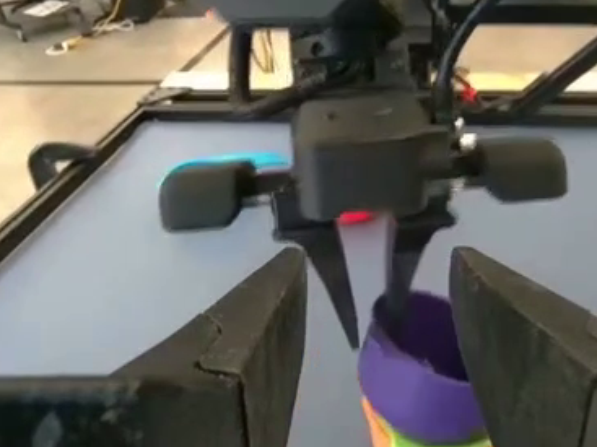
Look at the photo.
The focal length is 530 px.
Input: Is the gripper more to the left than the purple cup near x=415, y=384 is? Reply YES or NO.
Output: YES
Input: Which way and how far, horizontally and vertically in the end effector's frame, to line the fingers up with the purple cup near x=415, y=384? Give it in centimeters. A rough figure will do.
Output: 3 cm right / 12 cm down
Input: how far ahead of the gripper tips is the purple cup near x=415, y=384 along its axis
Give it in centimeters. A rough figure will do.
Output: about 10 cm
